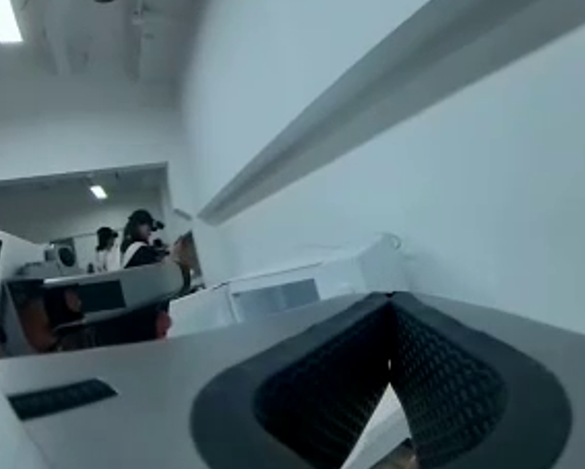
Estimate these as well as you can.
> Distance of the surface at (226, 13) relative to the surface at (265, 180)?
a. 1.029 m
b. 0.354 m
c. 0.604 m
a. 1.029 m
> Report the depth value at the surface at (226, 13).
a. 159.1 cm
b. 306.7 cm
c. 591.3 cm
a. 159.1 cm
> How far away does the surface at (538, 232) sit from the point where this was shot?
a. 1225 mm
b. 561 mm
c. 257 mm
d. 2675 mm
b. 561 mm
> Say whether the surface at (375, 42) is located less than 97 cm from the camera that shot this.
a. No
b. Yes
b. Yes
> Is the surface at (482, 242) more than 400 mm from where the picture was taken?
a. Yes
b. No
a. Yes
